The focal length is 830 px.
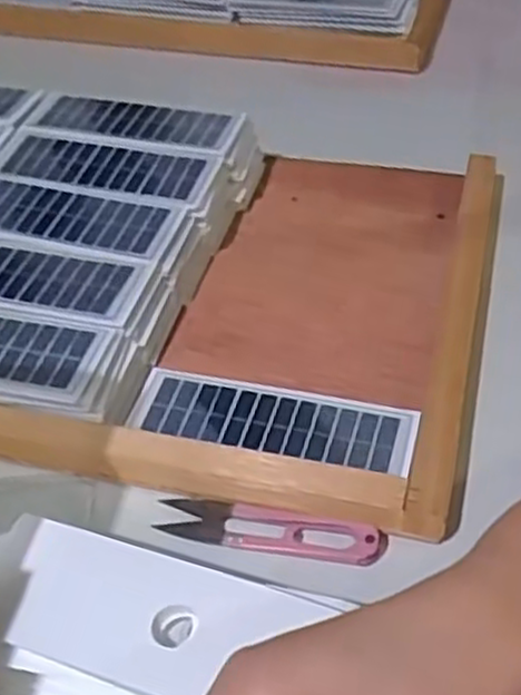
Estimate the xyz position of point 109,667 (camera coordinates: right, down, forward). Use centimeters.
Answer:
(-5.3, 11.4, 29.3)

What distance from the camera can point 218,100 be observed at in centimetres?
78.6

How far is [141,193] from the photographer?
0.513m

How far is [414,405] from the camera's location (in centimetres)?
42.3

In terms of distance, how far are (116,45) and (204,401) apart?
1.545 feet

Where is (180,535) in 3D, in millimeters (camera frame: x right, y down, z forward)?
(-36, 86, 380)

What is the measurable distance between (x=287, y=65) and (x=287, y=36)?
0.077ft

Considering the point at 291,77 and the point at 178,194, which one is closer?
the point at 178,194

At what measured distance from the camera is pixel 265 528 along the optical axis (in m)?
0.381

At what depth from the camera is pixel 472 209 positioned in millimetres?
538

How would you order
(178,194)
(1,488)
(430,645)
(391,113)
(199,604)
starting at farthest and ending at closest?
1. (391,113)
2. (178,194)
3. (1,488)
4. (199,604)
5. (430,645)

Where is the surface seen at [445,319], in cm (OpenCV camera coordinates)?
(10.6, -1.6, 47.0)

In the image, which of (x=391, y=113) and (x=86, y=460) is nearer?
(x=86, y=460)

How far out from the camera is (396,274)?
50.3 cm

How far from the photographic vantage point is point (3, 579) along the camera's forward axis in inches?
12.59

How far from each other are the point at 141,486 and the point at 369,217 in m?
0.243

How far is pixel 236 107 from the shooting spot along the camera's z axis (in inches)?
30.70

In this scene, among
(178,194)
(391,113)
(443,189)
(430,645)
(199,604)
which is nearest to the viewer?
(430,645)

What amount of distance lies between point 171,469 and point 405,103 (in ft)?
1.463

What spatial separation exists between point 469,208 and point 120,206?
8.75 inches

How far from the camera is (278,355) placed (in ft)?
1.507

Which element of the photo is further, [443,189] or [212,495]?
[443,189]

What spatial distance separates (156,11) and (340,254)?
1.204 ft
